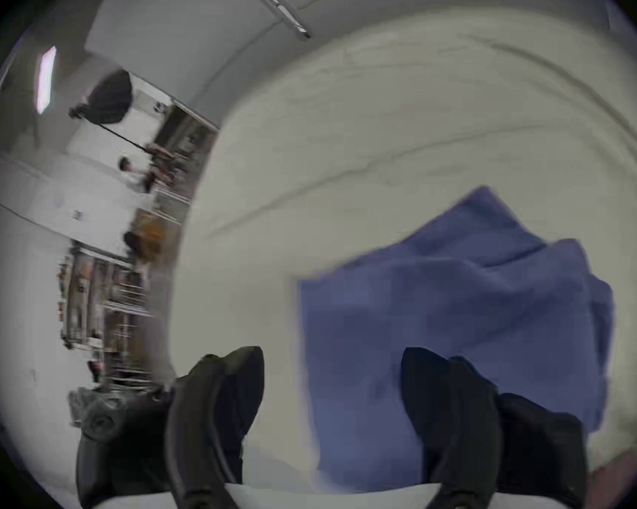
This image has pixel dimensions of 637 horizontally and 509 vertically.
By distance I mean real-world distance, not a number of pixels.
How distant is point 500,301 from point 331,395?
162 mm

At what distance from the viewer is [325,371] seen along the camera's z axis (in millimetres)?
177

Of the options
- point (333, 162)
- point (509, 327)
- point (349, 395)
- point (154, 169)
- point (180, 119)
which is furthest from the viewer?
point (154, 169)

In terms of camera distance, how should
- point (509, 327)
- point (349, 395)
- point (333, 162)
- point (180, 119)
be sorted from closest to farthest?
1. point (509, 327)
2. point (349, 395)
3. point (333, 162)
4. point (180, 119)

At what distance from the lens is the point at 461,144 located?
0.483 ft

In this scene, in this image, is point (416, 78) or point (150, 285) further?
point (150, 285)

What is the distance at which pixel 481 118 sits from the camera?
137 mm

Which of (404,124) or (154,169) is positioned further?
(154,169)

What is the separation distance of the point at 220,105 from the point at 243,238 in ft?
4.913

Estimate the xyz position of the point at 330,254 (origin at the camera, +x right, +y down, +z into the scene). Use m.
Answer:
(0.011, 0.000, 0.205)

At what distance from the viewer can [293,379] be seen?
196mm

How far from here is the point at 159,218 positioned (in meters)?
2.558

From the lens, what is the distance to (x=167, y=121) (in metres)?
2.279

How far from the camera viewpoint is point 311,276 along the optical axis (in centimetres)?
21.2

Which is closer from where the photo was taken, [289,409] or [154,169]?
[289,409]

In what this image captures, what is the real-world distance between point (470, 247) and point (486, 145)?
0.101 meters

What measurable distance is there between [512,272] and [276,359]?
0.239 metres

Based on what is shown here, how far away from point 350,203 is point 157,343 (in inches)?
122.19

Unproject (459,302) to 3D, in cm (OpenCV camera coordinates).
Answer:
(10.2, 3.5, 13.0)

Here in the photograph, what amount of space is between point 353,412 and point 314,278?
13.3 cm

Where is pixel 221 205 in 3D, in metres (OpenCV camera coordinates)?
(-0.186, -0.093, 0.375)

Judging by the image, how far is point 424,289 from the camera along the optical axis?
0.148 metres

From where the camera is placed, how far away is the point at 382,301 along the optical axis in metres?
0.166
